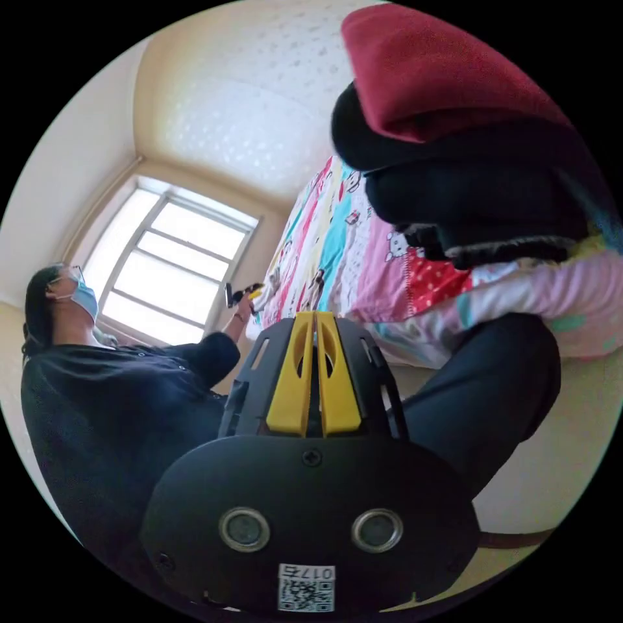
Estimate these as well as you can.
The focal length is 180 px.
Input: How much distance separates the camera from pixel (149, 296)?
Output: Looks like 1.61 m.
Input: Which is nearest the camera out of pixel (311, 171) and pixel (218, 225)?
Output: Pixel (311, 171).
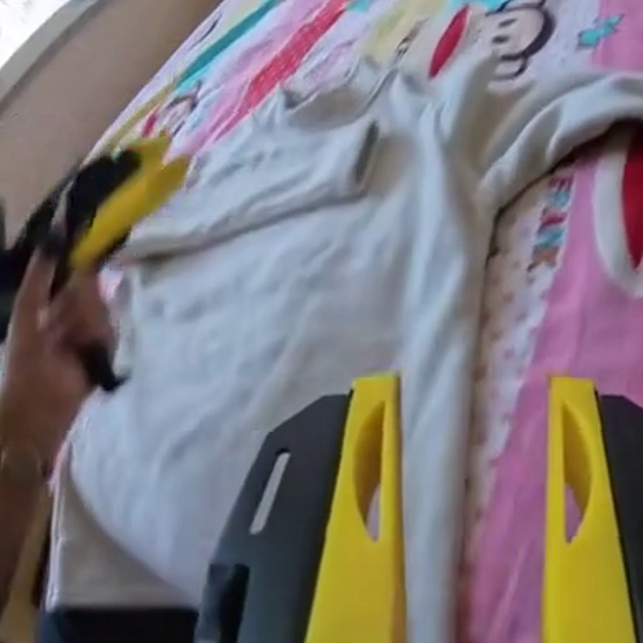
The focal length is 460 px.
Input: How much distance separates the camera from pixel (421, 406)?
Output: Looks like 0.29 m.
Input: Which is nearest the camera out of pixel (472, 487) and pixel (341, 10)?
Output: Pixel (472, 487).
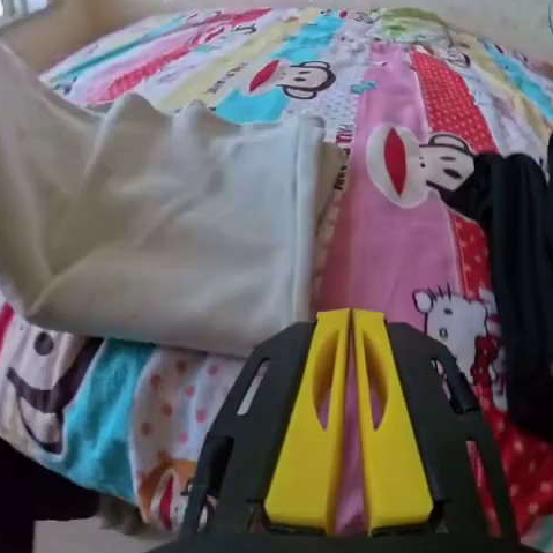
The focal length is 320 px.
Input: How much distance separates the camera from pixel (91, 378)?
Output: Looks like 0.20 m.
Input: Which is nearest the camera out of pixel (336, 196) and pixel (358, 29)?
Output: Pixel (336, 196).
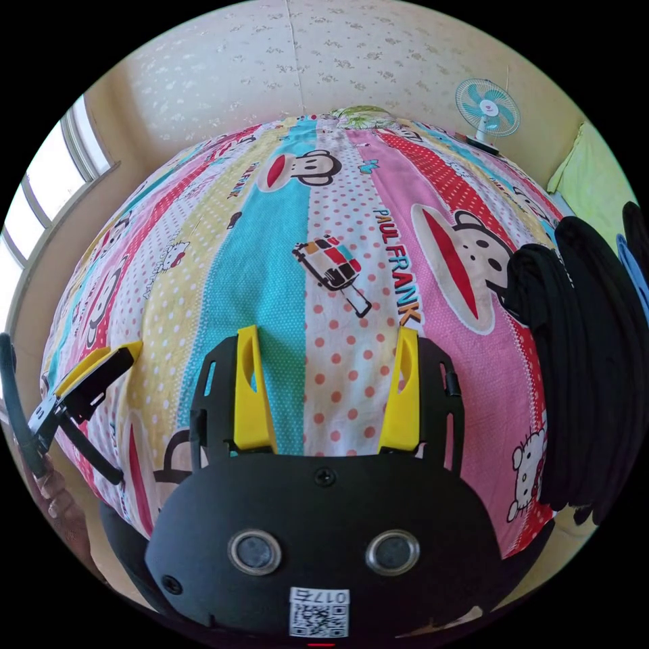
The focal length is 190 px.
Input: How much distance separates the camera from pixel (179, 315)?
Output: Looks like 0.16 m.
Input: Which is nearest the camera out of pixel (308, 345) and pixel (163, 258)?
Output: Pixel (308, 345).
